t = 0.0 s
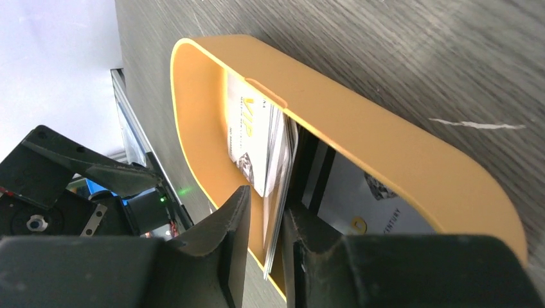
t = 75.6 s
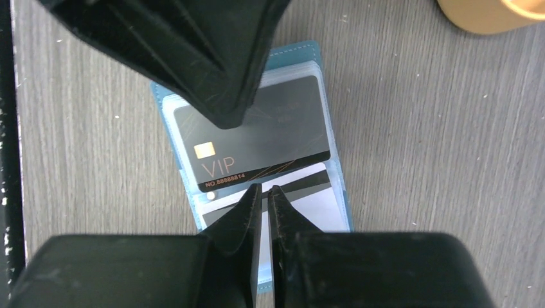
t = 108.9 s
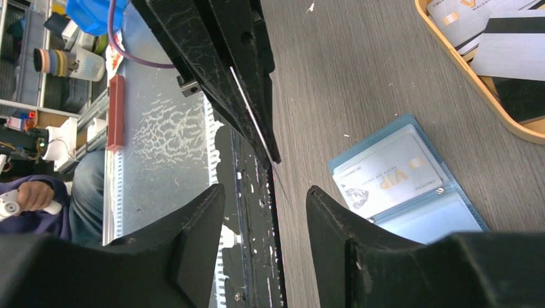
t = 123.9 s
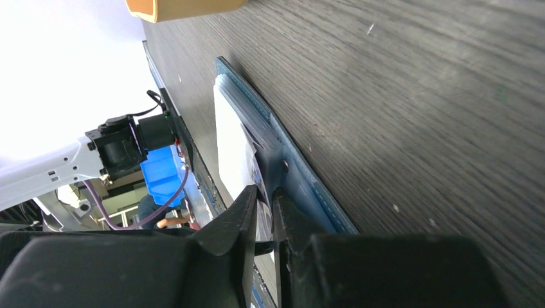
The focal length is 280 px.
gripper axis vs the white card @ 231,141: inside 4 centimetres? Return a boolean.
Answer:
true
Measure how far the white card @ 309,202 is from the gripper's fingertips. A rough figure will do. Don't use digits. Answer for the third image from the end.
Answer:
four centimetres
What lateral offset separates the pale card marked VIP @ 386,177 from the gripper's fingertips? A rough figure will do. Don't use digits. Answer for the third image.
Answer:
twelve centimetres to the right
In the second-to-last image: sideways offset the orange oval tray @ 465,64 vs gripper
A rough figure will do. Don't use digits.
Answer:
sixteen centimetres to the right
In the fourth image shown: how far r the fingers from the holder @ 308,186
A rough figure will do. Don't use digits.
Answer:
four centimetres
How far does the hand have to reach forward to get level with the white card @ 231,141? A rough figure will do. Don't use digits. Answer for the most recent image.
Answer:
three centimetres
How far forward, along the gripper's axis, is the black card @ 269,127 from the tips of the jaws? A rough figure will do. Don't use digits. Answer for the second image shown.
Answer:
four centimetres
